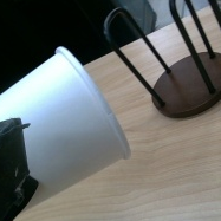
How much distance separates the camera from the brown two-bay cup holder at 188,89? Reply in plain English. -> It's roughly 31.3 centimetres from the lens.
I'd like to know the distance between the brown two-bay cup holder at 188,89 and the point at 197,160. Reply in plain English. -> I get 9.9 centimetres.
Depth estimate for the point at 151,131, please. Reply in plain English. -> Around 32.2 centimetres.
Depth of the point at 25,29 from the viewer? Reply in plain English. -> Looks like 143.7 centimetres.
Please tell me the depth of the point at 176,109 as seen from the camera. Reply in plain English. -> Around 30.3 centimetres.
Let me know the depth of the point at 91,183. Reply in plain English. -> That's 33.0 centimetres.
Depth reading at the point at 197,160? Reply in plain English. -> 25.2 centimetres.
Please determine how far apart the point at 183,116 and the point at 91,183 are. Reply in plain English. -> They're about 14.4 centimetres apart.
